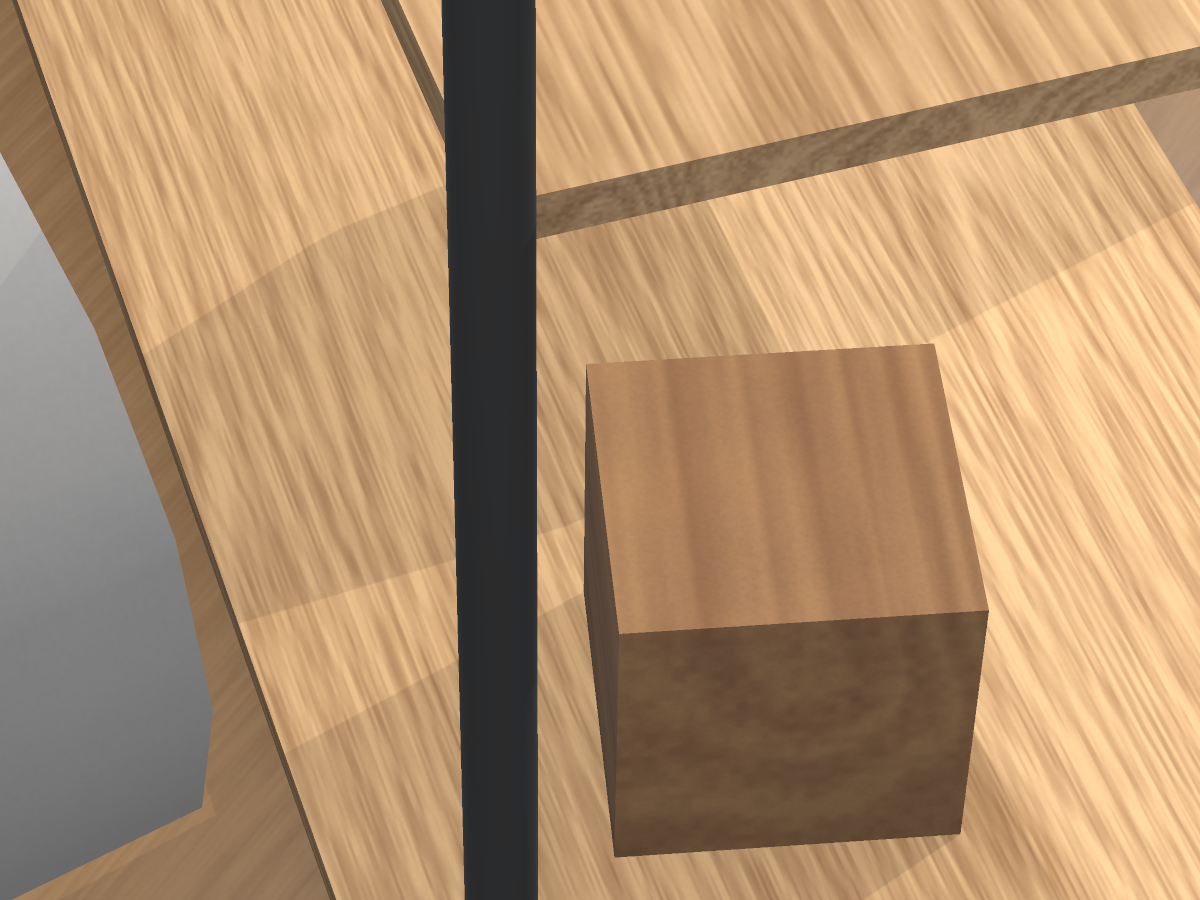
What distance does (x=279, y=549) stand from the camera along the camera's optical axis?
2.149 feet

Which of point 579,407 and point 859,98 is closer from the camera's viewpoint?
point 859,98

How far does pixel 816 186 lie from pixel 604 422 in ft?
0.42

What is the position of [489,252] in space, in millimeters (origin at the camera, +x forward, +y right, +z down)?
(382, -11, -19)

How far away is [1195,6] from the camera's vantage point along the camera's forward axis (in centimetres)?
40.4

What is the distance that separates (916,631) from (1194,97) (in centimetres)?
19.7

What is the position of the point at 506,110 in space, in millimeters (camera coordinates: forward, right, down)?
(369, -9, -32)

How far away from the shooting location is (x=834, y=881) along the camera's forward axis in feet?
2.00

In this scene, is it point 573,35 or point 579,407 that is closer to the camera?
point 573,35

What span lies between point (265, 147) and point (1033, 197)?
0.456 ft

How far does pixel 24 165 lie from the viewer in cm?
72.5

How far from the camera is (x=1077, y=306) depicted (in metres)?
0.69

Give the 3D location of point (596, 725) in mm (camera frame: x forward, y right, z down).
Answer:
(631, -1, 44)

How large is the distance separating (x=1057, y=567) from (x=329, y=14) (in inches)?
7.29

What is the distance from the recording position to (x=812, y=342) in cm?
68.8

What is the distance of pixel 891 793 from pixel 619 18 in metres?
0.23

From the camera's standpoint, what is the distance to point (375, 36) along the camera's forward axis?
0.74m

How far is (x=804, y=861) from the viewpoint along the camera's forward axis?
613 millimetres

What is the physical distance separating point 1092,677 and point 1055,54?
253mm

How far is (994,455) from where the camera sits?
0.67 m

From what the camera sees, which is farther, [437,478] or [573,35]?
[437,478]
